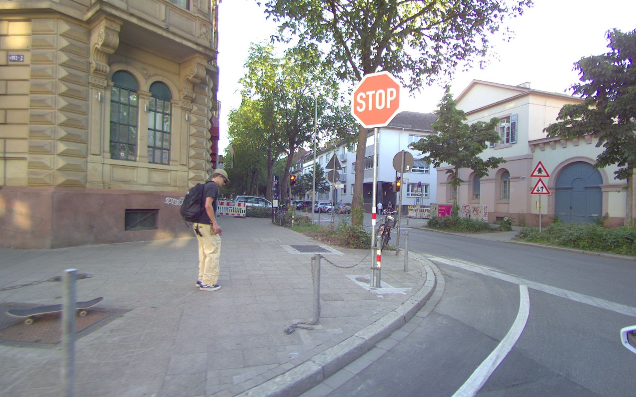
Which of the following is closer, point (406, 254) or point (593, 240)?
point (406, 254)

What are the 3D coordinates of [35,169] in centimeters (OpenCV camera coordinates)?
(-624, -67, 714)

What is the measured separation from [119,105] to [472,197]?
25.0 metres

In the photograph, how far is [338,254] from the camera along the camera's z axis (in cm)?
773

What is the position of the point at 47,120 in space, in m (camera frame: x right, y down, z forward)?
(-6.04, -1.71, 7.21)

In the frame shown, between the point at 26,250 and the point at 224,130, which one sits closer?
the point at 26,250

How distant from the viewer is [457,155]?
19.0 meters

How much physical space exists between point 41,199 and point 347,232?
752cm

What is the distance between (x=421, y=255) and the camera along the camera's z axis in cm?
864

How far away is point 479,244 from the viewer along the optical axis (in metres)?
11.5

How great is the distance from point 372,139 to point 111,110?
37.0 m

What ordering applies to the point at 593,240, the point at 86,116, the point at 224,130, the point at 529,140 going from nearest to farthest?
the point at 86,116 < the point at 593,240 < the point at 529,140 < the point at 224,130

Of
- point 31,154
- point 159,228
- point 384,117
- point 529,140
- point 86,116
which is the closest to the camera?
point 384,117

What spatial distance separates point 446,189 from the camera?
2922cm

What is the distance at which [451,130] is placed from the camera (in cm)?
1919

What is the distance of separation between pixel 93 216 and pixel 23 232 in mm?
1312

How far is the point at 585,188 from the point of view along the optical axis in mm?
18659

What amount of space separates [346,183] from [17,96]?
44.5 meters

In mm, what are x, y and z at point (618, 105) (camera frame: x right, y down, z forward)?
(9840, -3038, 10775)

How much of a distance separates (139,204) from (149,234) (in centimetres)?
82

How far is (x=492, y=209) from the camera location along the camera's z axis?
78.6 feet

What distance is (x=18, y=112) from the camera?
23.9 feet

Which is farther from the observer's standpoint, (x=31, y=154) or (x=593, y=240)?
(x=593, y=240)
